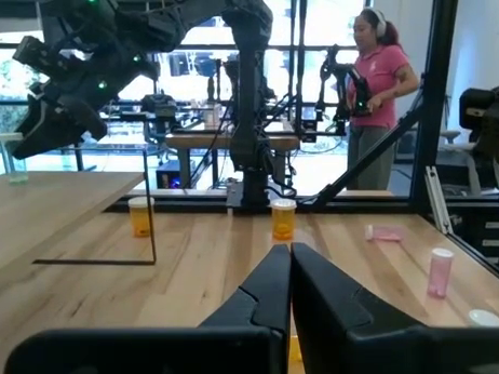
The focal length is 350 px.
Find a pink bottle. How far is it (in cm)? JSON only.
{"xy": [441, 255], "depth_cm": 44.6}
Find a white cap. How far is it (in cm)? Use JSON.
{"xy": [484, 318], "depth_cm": 32.2}
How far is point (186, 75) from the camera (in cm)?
373.4
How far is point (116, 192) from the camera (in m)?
0.40
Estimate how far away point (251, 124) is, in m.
0.71
